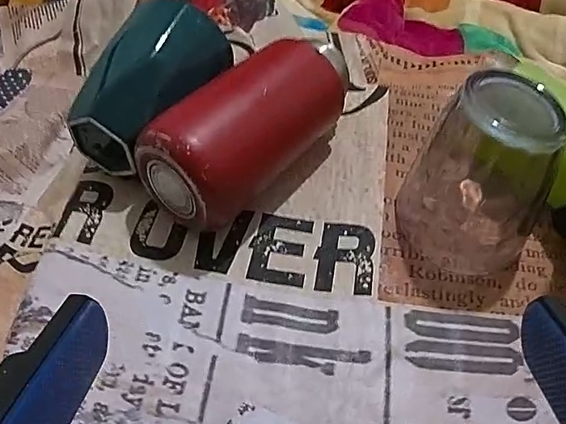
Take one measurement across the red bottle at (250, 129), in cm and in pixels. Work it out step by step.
Real size ~ 5.5 cm
Edges: (214, 79), (281, 172)
Size in the image = sqrt((281 - 214)**2 + (172 - 79)**2) = 115 px
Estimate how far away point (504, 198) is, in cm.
20.6
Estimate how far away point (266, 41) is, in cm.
46.4
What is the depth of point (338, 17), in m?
0.60
